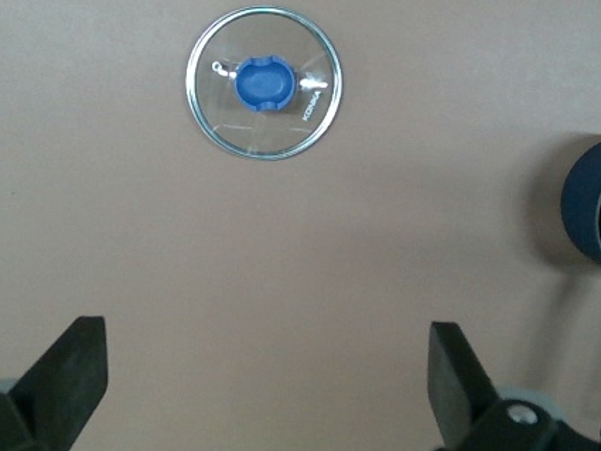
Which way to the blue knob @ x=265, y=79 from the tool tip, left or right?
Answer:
Left
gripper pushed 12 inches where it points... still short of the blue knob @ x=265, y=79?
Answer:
Yep
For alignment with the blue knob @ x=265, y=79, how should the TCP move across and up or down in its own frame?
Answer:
1.2 inches left / 3.7 inches up
